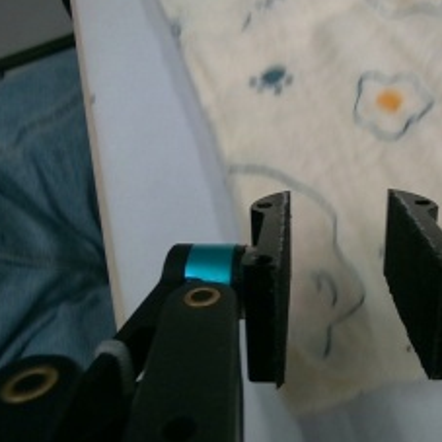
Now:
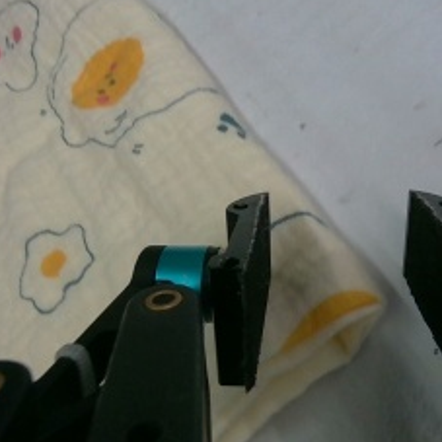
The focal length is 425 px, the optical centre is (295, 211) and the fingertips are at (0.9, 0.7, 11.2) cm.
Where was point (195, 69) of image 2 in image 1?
out of view
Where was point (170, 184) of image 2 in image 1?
out of view
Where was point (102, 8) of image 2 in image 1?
out of view
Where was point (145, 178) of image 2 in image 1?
out of view
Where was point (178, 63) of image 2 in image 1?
out of view
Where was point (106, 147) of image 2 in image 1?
[440, 17]
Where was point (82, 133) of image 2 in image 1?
[403, 5]
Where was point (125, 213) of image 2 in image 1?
out of view
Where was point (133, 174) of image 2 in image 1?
out of view
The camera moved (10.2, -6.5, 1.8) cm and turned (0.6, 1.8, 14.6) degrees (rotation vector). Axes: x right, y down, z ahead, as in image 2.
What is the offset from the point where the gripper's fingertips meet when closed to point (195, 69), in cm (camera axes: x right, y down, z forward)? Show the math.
Match in image 1: out of view, so can't triangulate
Depth by eye ≈ 14.7 cm
Right of the camera = (x - centre x) × depth / focal length = (195 - 295) × 14.7 / 425 = -3.5 cm
Down from the camera = (y - centre y) × depth / focal length = (69 - 211) × 14.7 / 425 = -4.9 cm
Offset = (right, down, depth) - fingertips = (-3.5, -4.9, 14.7) - (0.9, 0.7, 11.2) = (-4.4, -5.6, 3.5) cm
Between the fingers? no
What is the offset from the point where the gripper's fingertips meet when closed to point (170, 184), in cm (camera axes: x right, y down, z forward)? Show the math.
Match in image 1: out of view, so can't triangulate
Depth by eye ≈ 12.9 cm
Right of the camera = (x - centre x) × depth / focal length = (170 - 295) × 12.9 / 425 = -3.8 cm
Down from the camera = (y - centre y) × depth / focal length = (184 - 211) × 12.9 / 425 = -0.8 cm
Offset = (right, down, depth) - fingertips = (-3.8, -0.8, 12.9) - (0.9, 0.7, 11.2) = (-4.7, -1.5, 1.7) cm
Between the fingers? no
